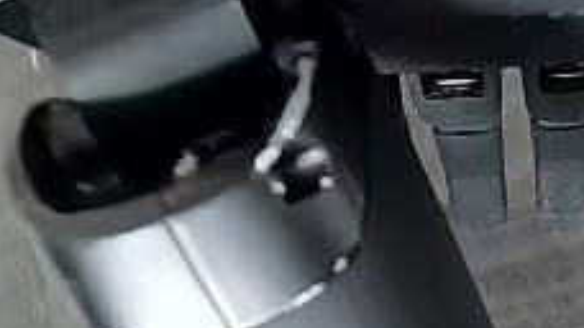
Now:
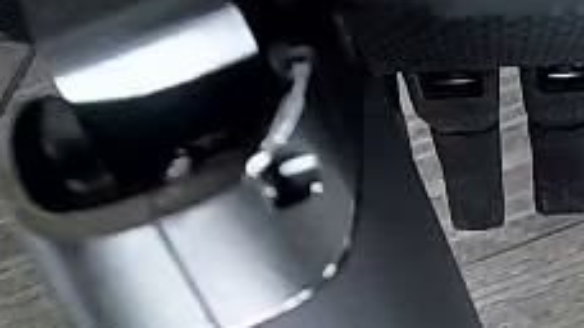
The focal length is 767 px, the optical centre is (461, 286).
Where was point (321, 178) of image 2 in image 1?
on the gripper
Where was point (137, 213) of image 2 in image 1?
on the gripper
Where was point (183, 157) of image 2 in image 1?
on the gripper
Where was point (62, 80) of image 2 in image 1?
on the gripper
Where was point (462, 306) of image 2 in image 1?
on the gripper
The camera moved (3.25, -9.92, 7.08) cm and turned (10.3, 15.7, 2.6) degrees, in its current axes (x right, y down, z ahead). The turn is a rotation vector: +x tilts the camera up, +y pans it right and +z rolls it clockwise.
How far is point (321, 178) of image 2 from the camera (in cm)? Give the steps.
Match in image 1: it moves with the camera, so can't triangulate
Estimated depth ≈ 6.5 cm
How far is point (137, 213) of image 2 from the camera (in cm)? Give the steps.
Match in image 1: it moves with the camera, so can't triangulate
Estimated depth ≈ 6.0 cm
